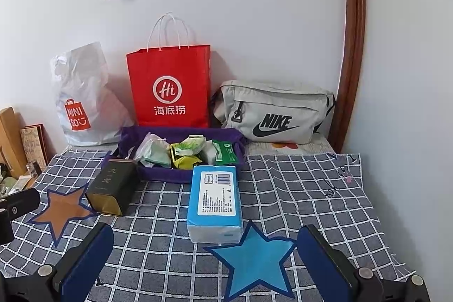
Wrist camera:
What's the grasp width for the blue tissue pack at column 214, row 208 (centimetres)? roughly 9 centimetres
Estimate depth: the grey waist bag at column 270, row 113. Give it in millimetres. Around 596 millimetres.
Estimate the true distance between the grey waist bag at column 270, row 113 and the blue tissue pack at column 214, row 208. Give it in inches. Straight line: 14 inches.
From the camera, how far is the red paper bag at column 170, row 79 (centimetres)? Roughly 58 centimetres from the viewpoint.
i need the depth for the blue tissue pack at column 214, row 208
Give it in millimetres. It's 365 millimetres away.
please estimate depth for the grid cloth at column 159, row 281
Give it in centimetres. 31 centimetres.
